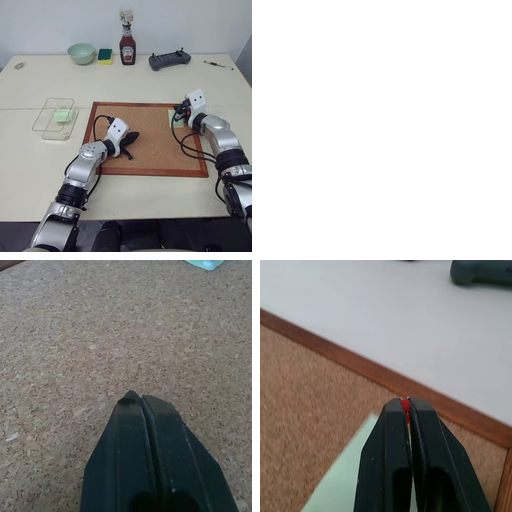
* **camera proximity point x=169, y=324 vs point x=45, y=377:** Point x=45, y=377.
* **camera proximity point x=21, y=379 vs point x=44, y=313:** Point x=21, y=379.
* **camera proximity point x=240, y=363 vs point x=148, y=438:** Point x=148, y=438.
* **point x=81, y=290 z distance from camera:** 0.161 m.
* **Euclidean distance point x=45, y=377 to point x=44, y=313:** 0.046 m.
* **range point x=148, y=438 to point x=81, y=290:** 0.115 m.
